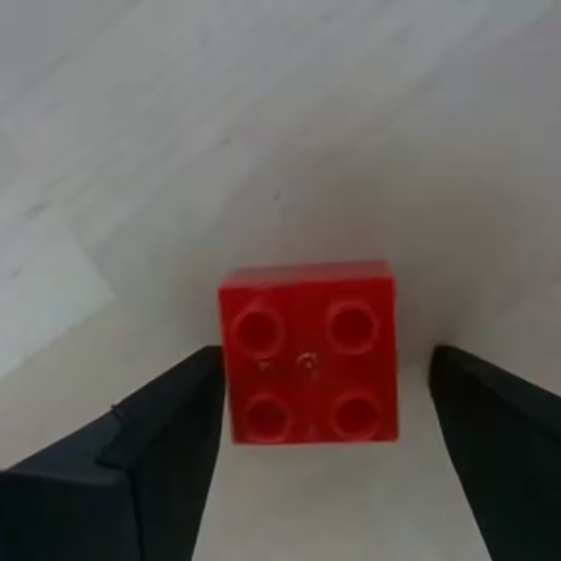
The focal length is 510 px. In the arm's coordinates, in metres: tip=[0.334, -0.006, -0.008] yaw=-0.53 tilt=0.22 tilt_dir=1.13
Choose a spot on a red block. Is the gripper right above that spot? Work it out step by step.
Red block: pixel (310, 354)
Where the gripper would land: (322, 374)
Gap right in the image ≈ -0.003 m
Gap up in the image ≈ 0.010 m
Image right, in the arm's axes = (cos(yaw), sin(yaw)) = (cos(-0.53), sin(-0.53)) = (0.863, -0.506)
Image up, in the arm's axes = (-sin(yaw), cos(yaw)) = (0.506, 0.863)
Move = gap right × image right + gap up × image up = -0.003 × (0.863, -0.506) + 0.010 × (0.506, 0.863) = (0.002, 0.010) m
Goal = tip + move = (0.334, -0.006) + (0.002, 0.010) = (0.336, 0.004) m
Length of the move = √(0.002² + 0.010²) = 0.010 m
Lined up (within 0.02 m)? 0.010 < 0.02, so yes
